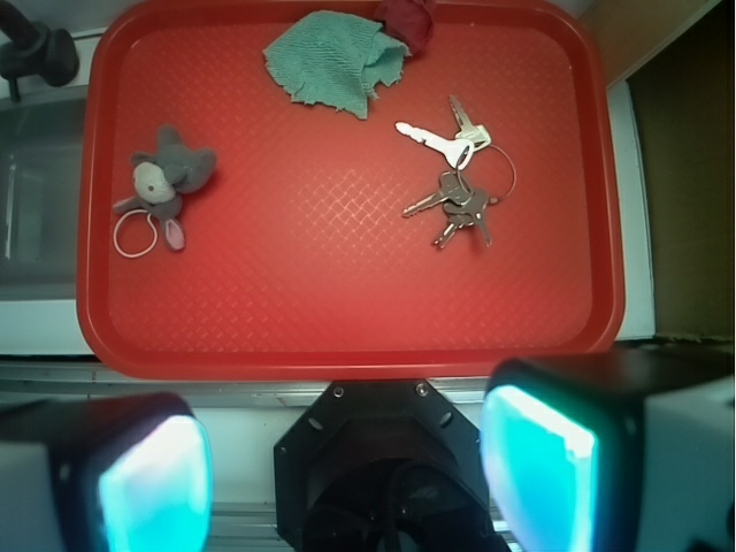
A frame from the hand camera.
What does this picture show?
A gripper's view of a tray holding a small plush animal, crumpled pieces of cloth and a ring of keys.
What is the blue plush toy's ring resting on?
The plush toy is gray, and its ring rests on the tray.
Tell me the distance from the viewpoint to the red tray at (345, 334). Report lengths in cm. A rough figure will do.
~29 centimetres
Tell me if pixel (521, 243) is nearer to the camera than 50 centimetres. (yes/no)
Yes
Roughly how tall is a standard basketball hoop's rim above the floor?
About 3 metres (10 feet)
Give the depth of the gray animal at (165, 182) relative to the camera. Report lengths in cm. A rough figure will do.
~26 centimetres
